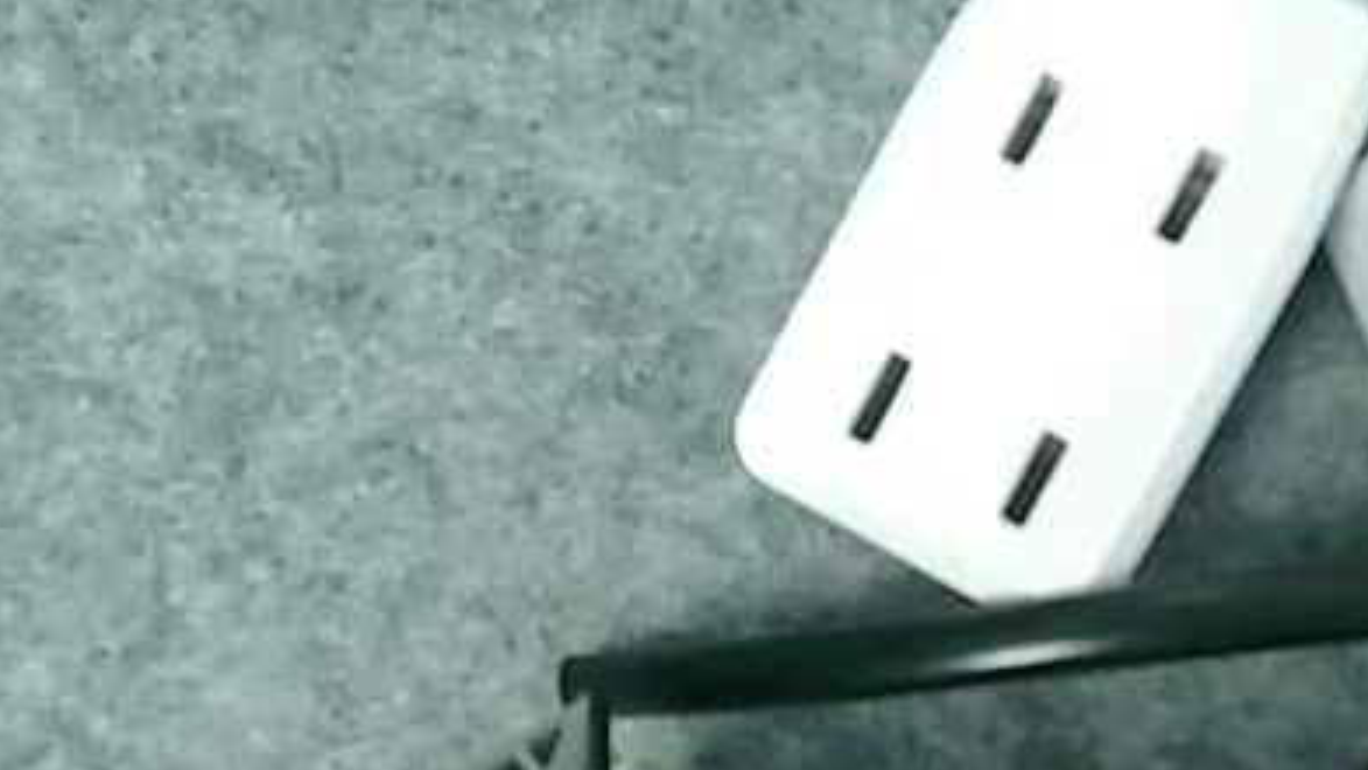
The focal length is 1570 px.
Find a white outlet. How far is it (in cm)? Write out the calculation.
Location: (1075, 281)
Opposite edges: (901, 110), (1274, 317)
Apparent size = sqrt((1274 - 901)**2 + (317 - 110)**2) = 427 px
Physical size ~ 2.9 cm
Distance = focal length * physical size / apparent size = 1570 * 2.9 / 427 = 10.7 cm
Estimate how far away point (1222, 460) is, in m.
0.125
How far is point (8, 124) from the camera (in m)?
0.144
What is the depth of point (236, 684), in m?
0.140
